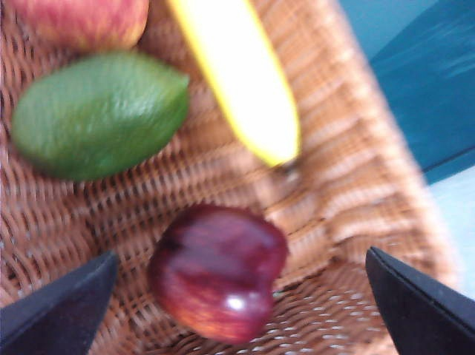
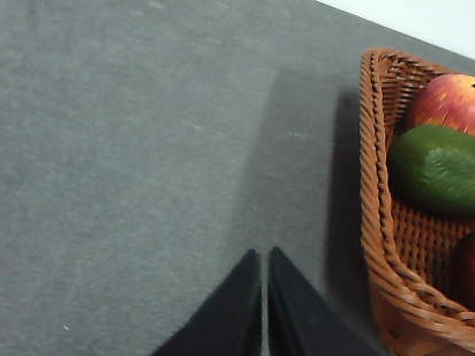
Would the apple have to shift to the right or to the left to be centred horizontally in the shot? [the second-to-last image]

right

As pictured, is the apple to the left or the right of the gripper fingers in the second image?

right

